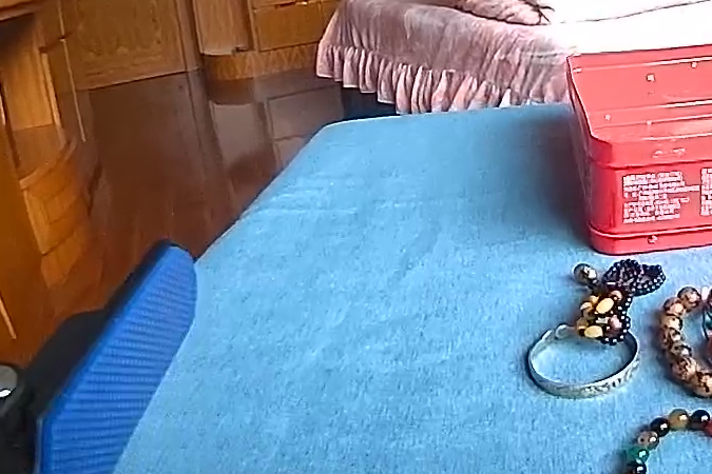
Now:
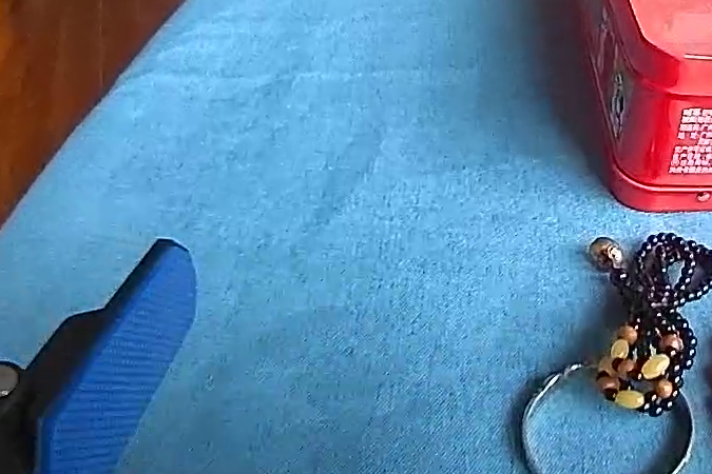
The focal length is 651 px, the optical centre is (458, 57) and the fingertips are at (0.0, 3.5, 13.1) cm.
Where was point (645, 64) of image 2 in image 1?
[595, 152]
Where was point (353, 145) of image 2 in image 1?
[419, 239]
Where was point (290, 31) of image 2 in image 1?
[369, 181]
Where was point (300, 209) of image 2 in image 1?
[384, 271]
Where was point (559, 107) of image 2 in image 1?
[560, 206]
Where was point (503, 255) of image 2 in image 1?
[519, 283]
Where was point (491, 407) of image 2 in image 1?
[509, 353]
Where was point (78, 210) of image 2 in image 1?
[226, 281]
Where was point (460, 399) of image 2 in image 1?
[490, 351]
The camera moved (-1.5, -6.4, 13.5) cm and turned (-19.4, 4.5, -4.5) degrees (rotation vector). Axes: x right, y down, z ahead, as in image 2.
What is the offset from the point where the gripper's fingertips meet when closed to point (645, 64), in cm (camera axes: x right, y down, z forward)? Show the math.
In image 1: (595, 152)
Lens distortion: small
Corrected for the turn = (595, 152) rotated by (19.4, -4.5, 4.5) degrees = (544, -62)
Disparity in y = -62 - 64 = -126 px
Pixels from centre = -62 - 57 = -119 px
Depth = (focal length * move down - pixels from centre * move ahead) / disparity = (651 * (-6.4) - (-119) * 13.5) / (-126) = (-4166.4 - (-1606.5)) / (-126) = -2559.9 / (-126) = 20.3 cm
Right of the camera ~ 6.0 cm
Down from the camera ~ 0.2 cm
Offset = (right, down, depth) - fingertips = (6.0, 0.2, 20.3) - (0.0, 3.5, 13.1) = (6.0, -3.3, 7.2) cm
Between the fingers? no
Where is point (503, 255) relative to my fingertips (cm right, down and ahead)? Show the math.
In image 1: (519, 283)
Lens distortion: small
Corrected for the turn = (519, 283) rotated by (19.4, -4.5, 4.5) degrees = (457, 56)
Disparity in y = 56 - 255 = -199 px
Pixels from centre = 56 - 57 = -1 px
Depth = (focal length * move down - pixels from centre * move ahead) / disparity = (651 * (-6.4) - (-1) * 13.5) / (-199) = (-4166.4 - (-13.5)) / (-199) = -4152.9 / (-199) = 20.9 cm
Right of the camera ~ 1.5 cm
Down from the camera ~ 6.6 cm
Offset = (right, down, depth) - fingertips = (1.5, 6.6, 20.9) - (0.0, 3.5, 13.1) = (1.5, 3.1, 7.8) cm
Between the fingers? no
